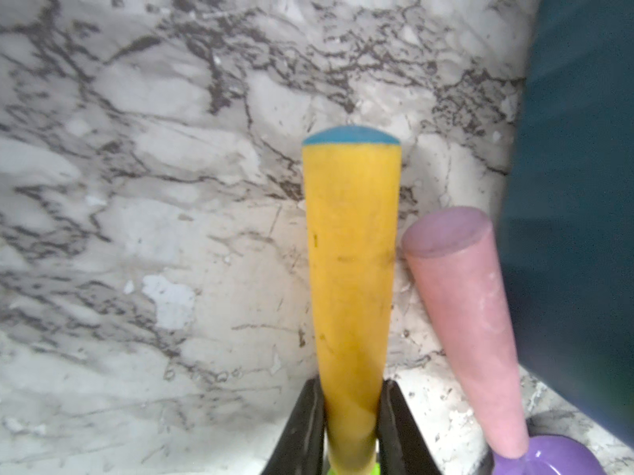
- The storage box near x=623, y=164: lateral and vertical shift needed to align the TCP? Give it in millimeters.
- 69 mm right / 74 mm up.
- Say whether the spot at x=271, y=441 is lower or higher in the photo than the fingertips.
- Lower.
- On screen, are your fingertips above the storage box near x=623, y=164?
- No.
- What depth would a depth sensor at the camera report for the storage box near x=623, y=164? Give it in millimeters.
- 66 mm.
